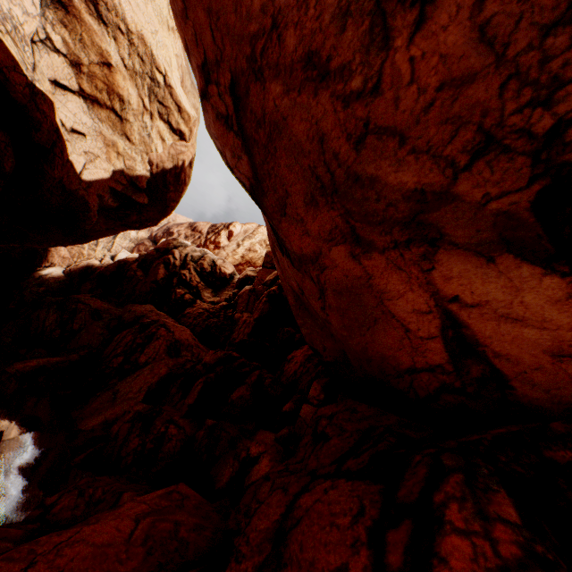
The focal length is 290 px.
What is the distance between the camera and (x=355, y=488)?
5164 millimetres

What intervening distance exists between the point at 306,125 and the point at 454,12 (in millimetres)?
2563

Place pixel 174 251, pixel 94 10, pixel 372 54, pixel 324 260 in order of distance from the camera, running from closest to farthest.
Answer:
pixel 372 54, pixel 324 260, pixel 94 10, pixel 174 251

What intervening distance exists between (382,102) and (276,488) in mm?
7960

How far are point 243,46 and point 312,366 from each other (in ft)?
56.1

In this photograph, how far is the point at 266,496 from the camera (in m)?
6.43

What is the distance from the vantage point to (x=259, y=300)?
2734cm

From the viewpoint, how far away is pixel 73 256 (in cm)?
3672

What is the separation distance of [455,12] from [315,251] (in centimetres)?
513

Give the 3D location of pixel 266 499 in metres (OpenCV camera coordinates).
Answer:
(-0.43, 4.72, 6.33)

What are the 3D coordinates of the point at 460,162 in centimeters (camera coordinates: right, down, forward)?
(267, -189, 437)

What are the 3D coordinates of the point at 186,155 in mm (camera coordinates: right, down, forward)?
(-8379, -10934, 24047)

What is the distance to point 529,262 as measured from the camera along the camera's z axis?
15.8ft

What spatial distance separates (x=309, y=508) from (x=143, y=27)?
23.9m

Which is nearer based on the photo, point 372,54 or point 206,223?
point 372,54

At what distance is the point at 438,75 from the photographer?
4.06 meters

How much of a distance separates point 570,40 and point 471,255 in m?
3.05

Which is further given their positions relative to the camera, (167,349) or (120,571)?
(167,349)

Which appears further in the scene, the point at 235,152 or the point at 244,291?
the point at 244,291

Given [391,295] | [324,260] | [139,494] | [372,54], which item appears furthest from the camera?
[139,494]

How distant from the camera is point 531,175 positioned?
399 centimetres

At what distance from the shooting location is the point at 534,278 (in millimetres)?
4879

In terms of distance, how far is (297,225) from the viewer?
751cm
